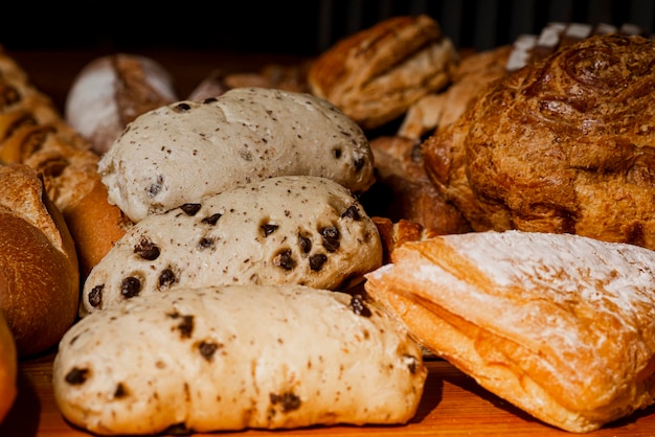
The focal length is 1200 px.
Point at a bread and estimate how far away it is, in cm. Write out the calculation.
Position in the image: (238, 363)
Endpoints: (55, 366), (420, 357)
Span in pixels = sqrt((420 - 55)^2 + (366 - 357)^2) = 365 px
Actual span ≈ 13.5 cm
Depth = focal length * actual span / span in pixels = 1200 * 13.5 / 365 = 44.4 cm
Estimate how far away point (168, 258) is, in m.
0.492
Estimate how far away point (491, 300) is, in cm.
46.0
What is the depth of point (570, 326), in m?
0.452
